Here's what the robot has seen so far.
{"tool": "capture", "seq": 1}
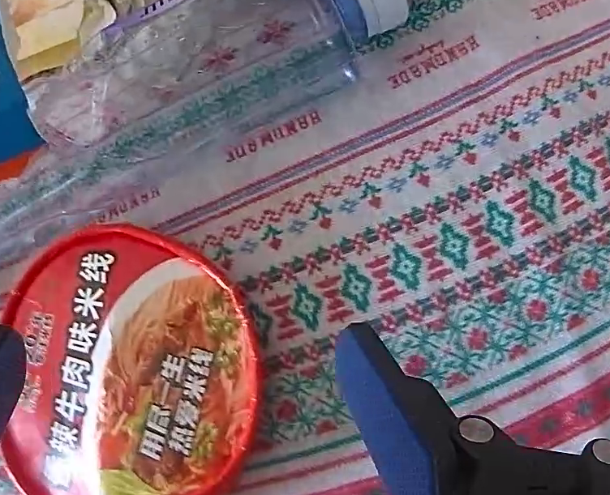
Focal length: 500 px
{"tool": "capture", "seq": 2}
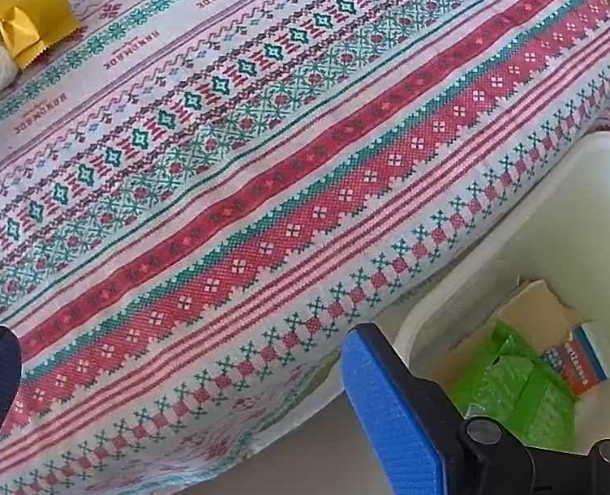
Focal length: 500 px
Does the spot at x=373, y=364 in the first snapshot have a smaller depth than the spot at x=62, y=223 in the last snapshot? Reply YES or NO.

YES.

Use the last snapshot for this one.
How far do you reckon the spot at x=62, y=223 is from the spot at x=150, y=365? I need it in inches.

3.8

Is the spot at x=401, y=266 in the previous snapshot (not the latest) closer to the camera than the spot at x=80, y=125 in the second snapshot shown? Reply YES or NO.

YES.

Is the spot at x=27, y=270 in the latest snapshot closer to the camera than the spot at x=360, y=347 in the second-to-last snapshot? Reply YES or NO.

NO.

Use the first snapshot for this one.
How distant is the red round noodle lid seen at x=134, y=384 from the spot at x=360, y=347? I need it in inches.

3.5

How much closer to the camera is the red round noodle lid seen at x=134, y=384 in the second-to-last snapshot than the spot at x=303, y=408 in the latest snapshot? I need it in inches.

7.0

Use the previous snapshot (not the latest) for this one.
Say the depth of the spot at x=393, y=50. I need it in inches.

7.3

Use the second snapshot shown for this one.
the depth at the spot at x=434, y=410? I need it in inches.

3.5

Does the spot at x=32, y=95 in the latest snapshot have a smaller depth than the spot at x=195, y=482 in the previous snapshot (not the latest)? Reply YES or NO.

NO.

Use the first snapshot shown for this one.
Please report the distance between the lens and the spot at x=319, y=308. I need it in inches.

6.5

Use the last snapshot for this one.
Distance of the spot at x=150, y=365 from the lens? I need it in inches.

8.3

